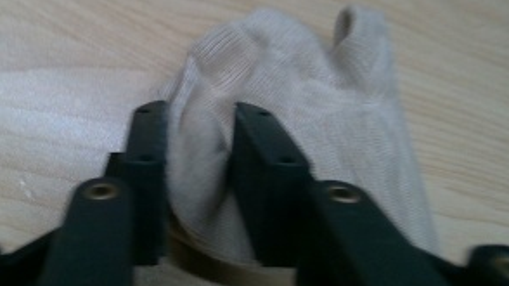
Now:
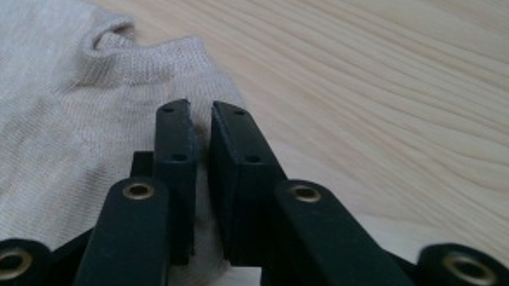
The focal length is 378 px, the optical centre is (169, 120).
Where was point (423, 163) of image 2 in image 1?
[151, 27]
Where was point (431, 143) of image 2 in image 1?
[163, 11]
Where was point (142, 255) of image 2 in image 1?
on the gripper
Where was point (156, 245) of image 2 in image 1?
on the gripper
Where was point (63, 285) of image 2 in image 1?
on the gripper
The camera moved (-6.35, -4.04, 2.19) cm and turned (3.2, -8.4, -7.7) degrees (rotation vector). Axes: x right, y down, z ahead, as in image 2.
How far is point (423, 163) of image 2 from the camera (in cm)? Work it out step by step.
Same point in image 1: (151, 27)
Lens distortion: small
Corrected for the turn = (151, 27) rotated by (-3.2, 8.4, 7.7) degrees = (217, 51)
Shift in x = 217 - 423 = -206 px
Pixels from centre = 217 - 169 = 48 px
Depth = (focal length * move right - pixels from centre * move ahead) / shift = (378 * (-6.35) - 48 * 2.19) / (-206) = (-2400.3 - 105.12) / (-206) = -2505.42 / (-206) = 12.2 cm
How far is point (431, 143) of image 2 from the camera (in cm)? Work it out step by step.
Same point in image 1: (163, 11)
Lens distortion: small
Corrected for the turn = (163, 11) rotated by (-3.2, 8.4, 7.7) degrees = (232, 36)
Shift in x = 232 - 431 = -199 px
Pixels from centre = 232 - 169 = 63 px
Depth = (focal length * move right - pixels from centre * move ahead) / shift = (378 * (-6.35) - 63 * 2.19) / (-199) = (-2400.3 - 137.97) / (-199) = -2538.27 / (-199) = 12.8 cm
